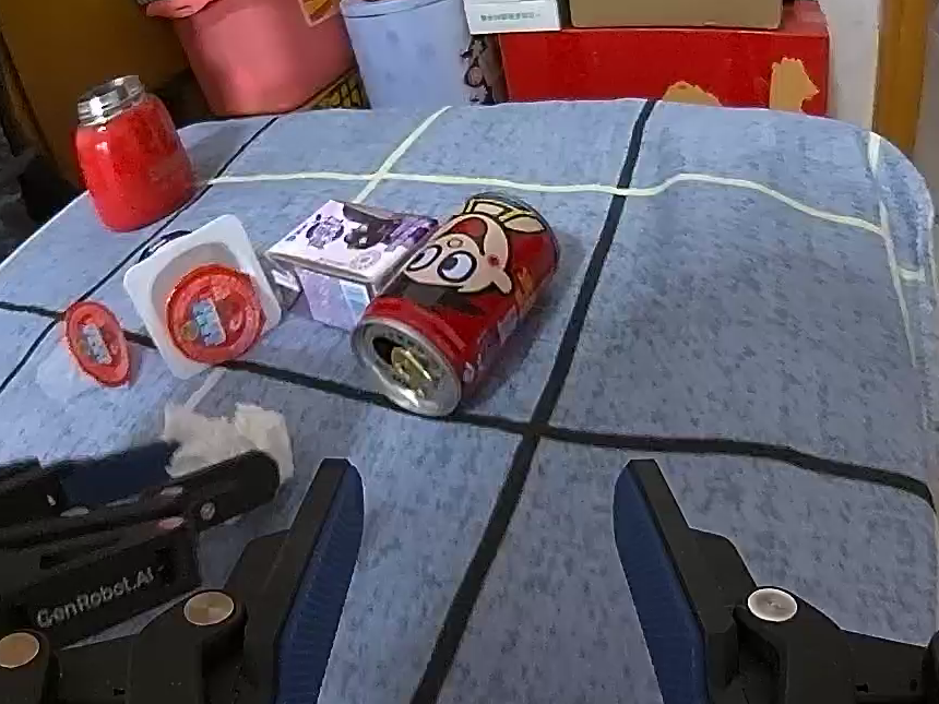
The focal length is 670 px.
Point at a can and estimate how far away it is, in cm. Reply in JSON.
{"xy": [448, 313], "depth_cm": 23.8}
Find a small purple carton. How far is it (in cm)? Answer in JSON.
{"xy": [345, 254], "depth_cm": 29.4}
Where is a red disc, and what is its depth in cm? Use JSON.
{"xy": [96, 343], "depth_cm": 29.5}
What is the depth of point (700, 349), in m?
0.251
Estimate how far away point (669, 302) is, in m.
0.275
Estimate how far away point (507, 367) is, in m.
0.269
